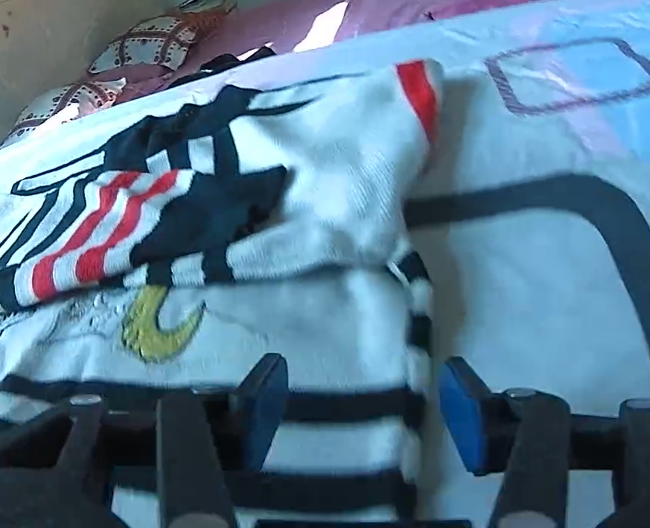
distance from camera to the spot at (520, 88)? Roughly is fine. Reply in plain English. 35 centimeters from the camera.
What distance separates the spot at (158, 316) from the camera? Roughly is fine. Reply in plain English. Estimated at 28 centimeters.
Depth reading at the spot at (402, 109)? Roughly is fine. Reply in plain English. Around 34 centimeters.
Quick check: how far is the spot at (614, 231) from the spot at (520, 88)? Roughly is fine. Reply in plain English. Estimated: 16 centimeters.
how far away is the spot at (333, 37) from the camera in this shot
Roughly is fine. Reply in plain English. Its depth is about 149 centimeters.
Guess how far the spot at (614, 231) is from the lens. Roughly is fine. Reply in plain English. The camera is 23 centimeters from the spot at (614, 231).
